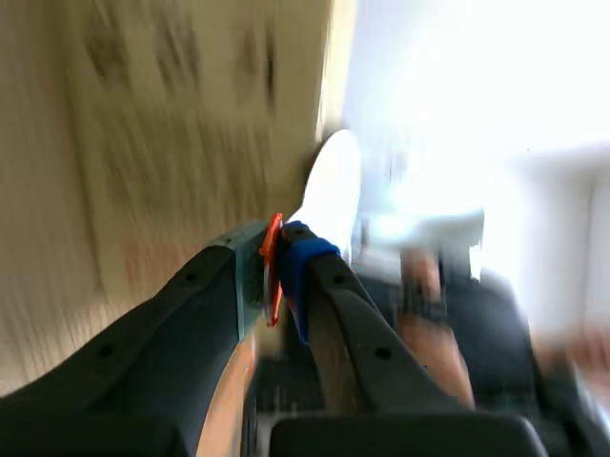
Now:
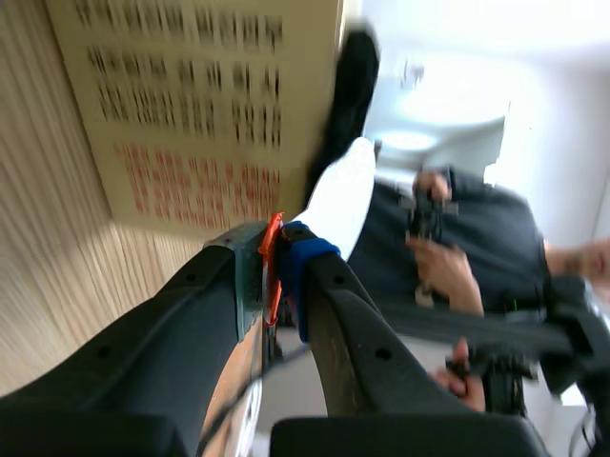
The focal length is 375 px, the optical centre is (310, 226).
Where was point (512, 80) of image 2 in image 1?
[489, 175]
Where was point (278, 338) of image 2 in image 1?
[259, 433]
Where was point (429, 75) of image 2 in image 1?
[413, 167]
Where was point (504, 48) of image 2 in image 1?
[479, 147]
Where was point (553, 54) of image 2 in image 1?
[523, 154]
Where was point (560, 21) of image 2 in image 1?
[526, 127]
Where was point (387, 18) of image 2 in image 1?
[372, 119]
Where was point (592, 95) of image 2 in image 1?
[563, 191]
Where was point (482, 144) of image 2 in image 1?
[466, 233]
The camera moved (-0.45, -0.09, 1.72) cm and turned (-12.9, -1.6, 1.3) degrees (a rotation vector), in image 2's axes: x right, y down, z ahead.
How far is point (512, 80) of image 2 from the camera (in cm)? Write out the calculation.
Match in image 1: (489, 175)
Lens distortion: small
Corrected for the turn = (489, 175) rotated by (12.9, 1.6, -1.3) degrees = (511, 79)
Parallax in x = 511 - 512 = -1 px, too small to triangulate
Estimated depth ≈ 250.4 cm
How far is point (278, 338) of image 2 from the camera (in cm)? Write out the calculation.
Match in image 1: (259, 433)
Lens distortion: small
Corrected for the turn = (259, 433) rotated by (12.9, 1.6, -1.3) degrees = (277, 334)
Parallax in y = 334 - 338 = -4 px, too small to triangulate
Estimated depth ≈ 87.9 cm
